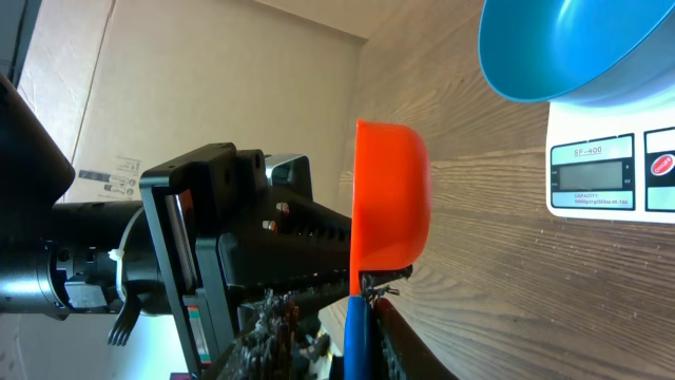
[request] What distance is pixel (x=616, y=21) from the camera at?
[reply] 25.5 cm
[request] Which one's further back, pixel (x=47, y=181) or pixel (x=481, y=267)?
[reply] pixel (x=481, y=267)
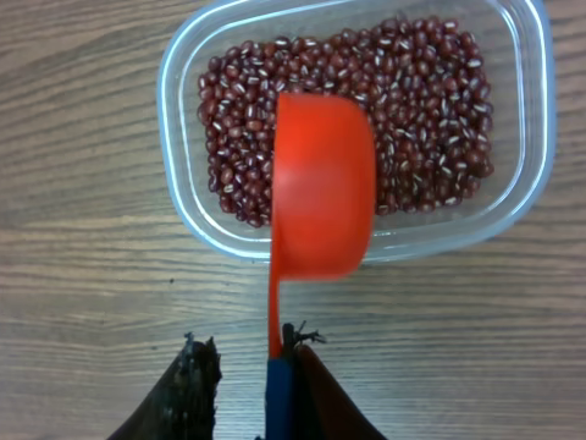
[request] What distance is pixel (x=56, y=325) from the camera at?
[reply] 27.2 cm
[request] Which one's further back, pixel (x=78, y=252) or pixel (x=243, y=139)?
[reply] pixel (x=78, y=252)
